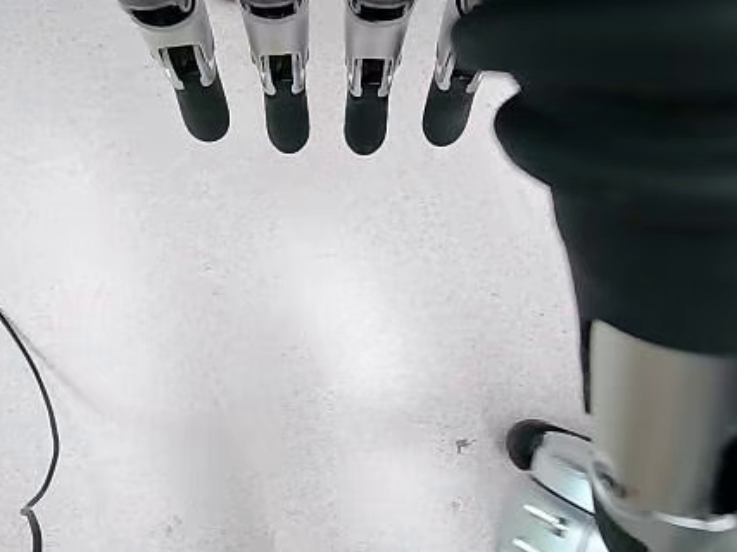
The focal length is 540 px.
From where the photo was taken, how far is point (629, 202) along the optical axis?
6.5 cm

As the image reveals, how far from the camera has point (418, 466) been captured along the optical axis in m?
0.620

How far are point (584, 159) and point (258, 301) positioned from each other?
1.997ft

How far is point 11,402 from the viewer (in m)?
0.611

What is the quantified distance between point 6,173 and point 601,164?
0.769 metres

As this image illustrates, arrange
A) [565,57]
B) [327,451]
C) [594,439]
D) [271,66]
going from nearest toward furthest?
[565,57], [594,439], [271,66], [327,451]

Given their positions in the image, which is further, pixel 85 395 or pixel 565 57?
pixel 85 395

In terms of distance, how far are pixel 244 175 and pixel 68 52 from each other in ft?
0.909

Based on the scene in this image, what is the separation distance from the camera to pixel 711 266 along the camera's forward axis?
68 mm

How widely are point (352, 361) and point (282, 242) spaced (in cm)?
17.0

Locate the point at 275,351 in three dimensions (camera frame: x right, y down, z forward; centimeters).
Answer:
(-11.2, 9.0, 63.6)

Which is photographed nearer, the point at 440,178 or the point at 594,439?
the point at 594,439

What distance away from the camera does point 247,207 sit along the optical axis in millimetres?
669

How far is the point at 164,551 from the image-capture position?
579 millimetres

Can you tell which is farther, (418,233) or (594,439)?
(418,233)

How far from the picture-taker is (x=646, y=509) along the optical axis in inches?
4.23

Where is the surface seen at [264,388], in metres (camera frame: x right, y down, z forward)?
(-0.122, 0.133, 0.623)

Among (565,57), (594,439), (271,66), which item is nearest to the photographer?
(565,57)

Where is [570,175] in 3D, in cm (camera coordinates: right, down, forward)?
(2.4, -1.2, 6.7)

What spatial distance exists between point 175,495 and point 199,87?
0.563 m

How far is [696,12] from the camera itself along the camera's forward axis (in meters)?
0.051

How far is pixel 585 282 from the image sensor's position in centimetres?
8.2

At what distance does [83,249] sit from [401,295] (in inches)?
15.40
